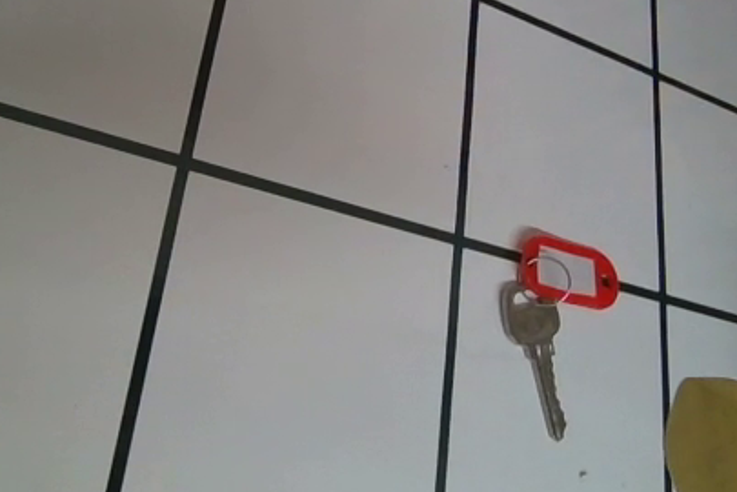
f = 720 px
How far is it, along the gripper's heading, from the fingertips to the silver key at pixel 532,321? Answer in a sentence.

It's 13.1 centimetres.

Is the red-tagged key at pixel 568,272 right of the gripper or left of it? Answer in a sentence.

It's right for the red-tagged key at pixel 568,272.

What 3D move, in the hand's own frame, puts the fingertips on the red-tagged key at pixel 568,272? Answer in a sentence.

You'd move 9.3 centimetres right, 8.2 centimetres down and 14.2 centimetres forward.

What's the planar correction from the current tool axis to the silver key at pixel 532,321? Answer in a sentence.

In the gripper frame, pointing the fingers straight at the silver key at pixel 532,321 calls for a shift of 7.8 centimetres right and 9.5 centimetres down.

